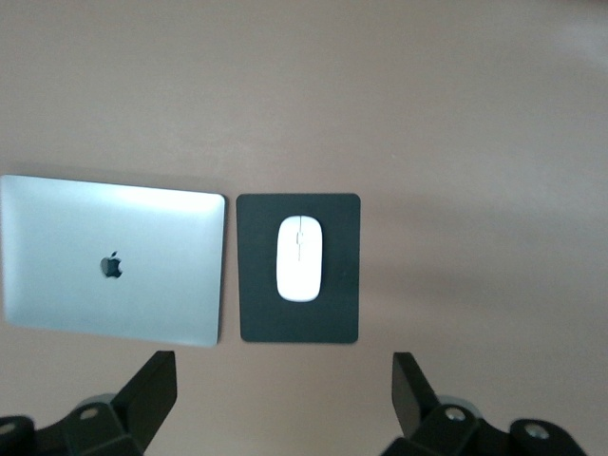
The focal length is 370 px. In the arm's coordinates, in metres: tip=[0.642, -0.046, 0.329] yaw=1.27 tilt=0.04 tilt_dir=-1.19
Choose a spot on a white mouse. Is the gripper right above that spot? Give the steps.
White mouse: at (300, 235)
Spot straight below the gripper: (306, 253)
Error right in the image: about -0.007 m
Error up in the image: about 0.024 m
Image right, in the arm's axes = (cos(yaw), sin(yaw)) = (cos(1.27), sin(1.27)) = (0.296, 0.955)
Image up, in the arm's axes = (-sin(yaw), cos(yaw)) = (-0.955, 0.296)
Move = error right * image right + error up * image up = -0.007 * (0.296, 0.955) + 0.024 * (-0.955, 0.296) = (-0.025, 0.000) m
Target = tip + move = (0.642, -0.046) + (-0.025, 0.000) = (0.617, -0.046) m
Distance to move = sqrt((-0.025)^2 + 0.000^2) = 0.025 m
Lined up (within 0.02 m)? 0.025 >= 0.02, so no
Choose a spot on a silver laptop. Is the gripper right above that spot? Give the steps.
Silver laptop: at (104, 258)
Spot straight below the gripper: (306, 253)
Error right in the image: about -0.273 m
Error up in the image: about -0.006 m
Image right, in the arm's axes = (cos(yaw), sin(yaw)) = (cos(1.27), sin(1.27)) = (0.296, 0.955)
Image up, in the arm's axes = (-sin(yaw), cos(yaw)) = (-0.955, 0.296)
Move = error right * image right + error up * image up = -0.273 * (0.296, 0.955) + (-0.006) * (-0.955, 0.296) = (-0.075, -0.262) m
Target = tip + move = (0.642, -0.046) + (-0.075, -0.262) = (0.567, -0.308) m
Distance to move = sqrt((-0.075)^2 + (-0.262)^2) = 0.273 m
Lined up (within 0.02 m)? 0.273 >= 0.02, so no
